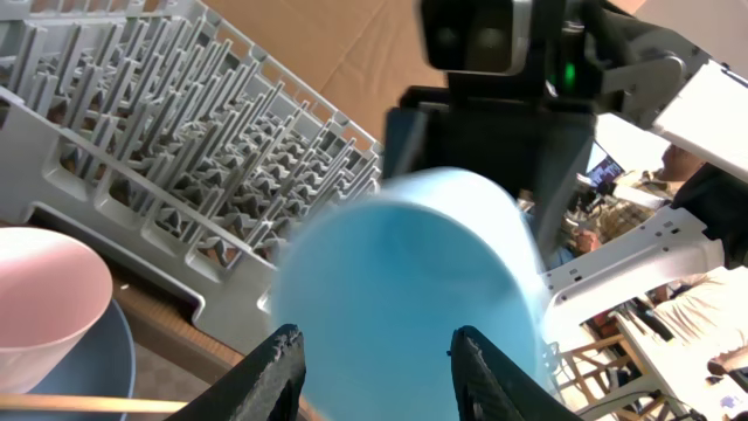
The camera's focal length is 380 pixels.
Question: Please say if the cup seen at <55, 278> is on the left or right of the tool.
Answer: left

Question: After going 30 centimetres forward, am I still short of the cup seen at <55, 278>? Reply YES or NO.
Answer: NO

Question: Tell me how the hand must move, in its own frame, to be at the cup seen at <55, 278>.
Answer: left by 18.8 centimetres; down by 6.0 centimetres; forward by 10.8 centimetres

